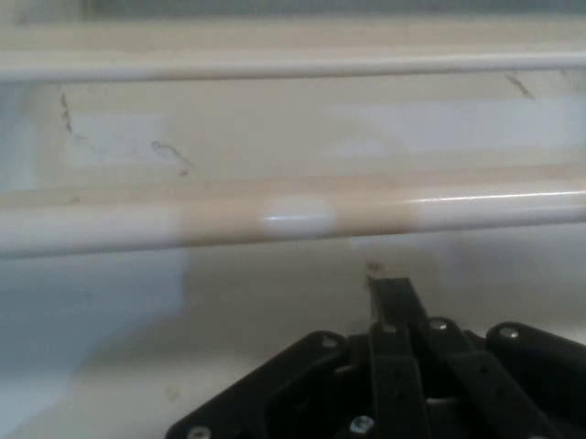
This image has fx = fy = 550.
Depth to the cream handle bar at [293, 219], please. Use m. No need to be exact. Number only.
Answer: 0.15
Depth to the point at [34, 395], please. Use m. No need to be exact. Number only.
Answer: 0.24
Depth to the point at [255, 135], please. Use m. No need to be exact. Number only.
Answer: 0.32
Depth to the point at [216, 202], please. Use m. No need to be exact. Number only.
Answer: 0.15
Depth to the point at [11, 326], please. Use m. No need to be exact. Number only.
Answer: 0.26
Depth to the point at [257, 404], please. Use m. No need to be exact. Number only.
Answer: 0.11
